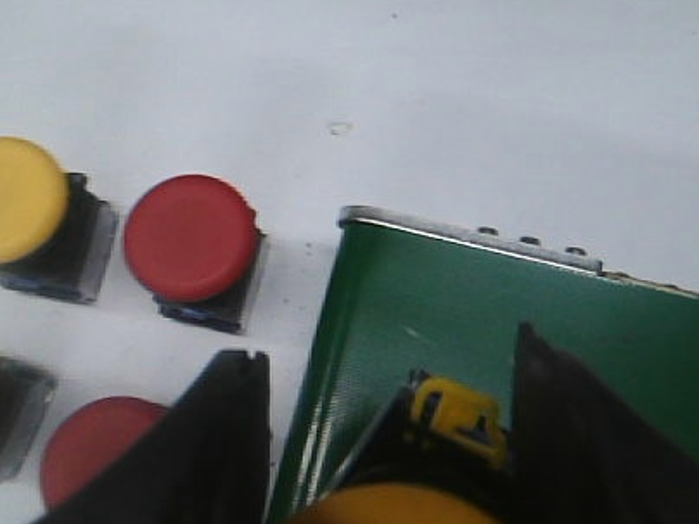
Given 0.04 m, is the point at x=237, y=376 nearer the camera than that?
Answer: No.
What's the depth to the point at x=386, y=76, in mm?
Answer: Somewhere near 341 mm.
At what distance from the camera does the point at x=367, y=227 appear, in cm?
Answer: Roughly 25.7 cm from the viewpoint.
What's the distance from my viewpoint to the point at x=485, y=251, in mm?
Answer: It's 255 mm away.
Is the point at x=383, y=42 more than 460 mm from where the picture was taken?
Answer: No.
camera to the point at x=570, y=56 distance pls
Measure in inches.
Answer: Close to 13.6 in.
